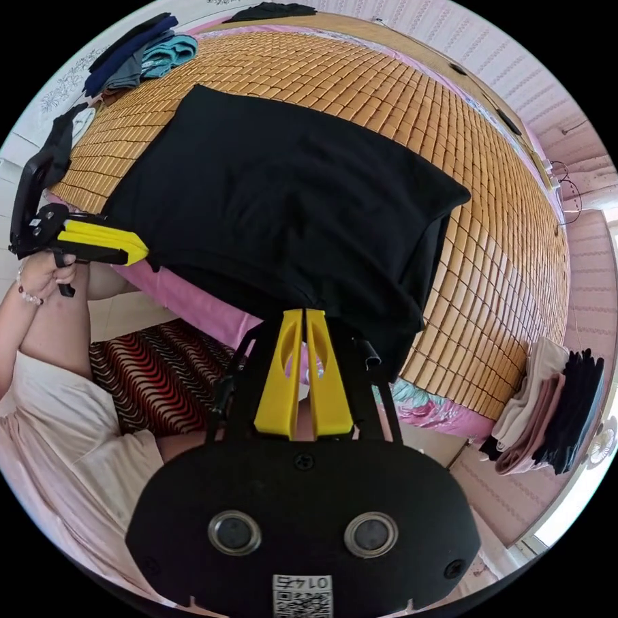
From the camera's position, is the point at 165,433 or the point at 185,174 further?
the point at 165,433

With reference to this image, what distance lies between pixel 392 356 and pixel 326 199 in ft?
0.676

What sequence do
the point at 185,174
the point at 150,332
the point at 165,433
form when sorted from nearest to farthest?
1. the point at 185,174
2. the point at 165,433
3. the point at 150,332

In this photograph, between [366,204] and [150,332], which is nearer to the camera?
[366,204]

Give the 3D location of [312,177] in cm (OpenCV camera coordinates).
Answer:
(0.5, -16.5, 20.7)

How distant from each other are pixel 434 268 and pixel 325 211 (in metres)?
0.163

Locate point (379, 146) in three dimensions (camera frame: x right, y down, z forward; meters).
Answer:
(0.103, -0.236, 0.207)

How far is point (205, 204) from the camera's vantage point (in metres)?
0.199

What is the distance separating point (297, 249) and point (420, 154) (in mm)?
286

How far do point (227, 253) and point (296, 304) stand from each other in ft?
0.323

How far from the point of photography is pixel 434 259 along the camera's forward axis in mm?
223

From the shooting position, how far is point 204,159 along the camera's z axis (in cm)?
19.4

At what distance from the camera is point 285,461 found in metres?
0.043

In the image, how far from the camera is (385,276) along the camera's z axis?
210 mm

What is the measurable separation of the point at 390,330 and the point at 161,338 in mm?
509

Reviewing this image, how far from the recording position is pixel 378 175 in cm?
20.9

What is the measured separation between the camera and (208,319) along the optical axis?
231mm

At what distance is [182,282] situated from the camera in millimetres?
213

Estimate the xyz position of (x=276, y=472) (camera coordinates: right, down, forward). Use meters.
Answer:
(-0.009, 0.044, 0.040)

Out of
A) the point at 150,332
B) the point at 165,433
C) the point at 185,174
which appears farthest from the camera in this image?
the point at 150,332

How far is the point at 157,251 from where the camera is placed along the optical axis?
196mm

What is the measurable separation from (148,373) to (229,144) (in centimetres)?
43.1
